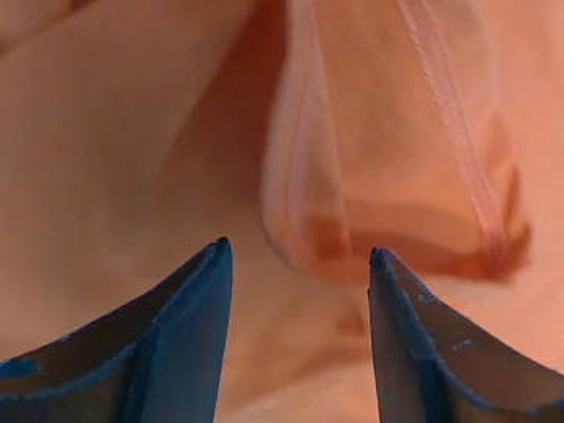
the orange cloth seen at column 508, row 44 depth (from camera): 0.175 metres
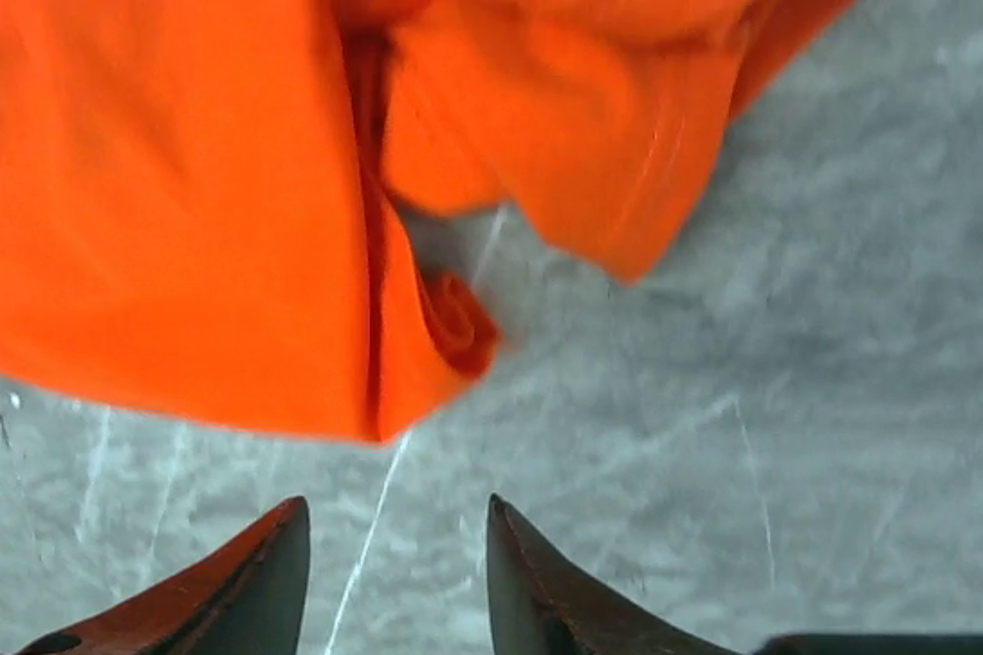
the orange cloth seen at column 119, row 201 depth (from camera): 0.206 metres
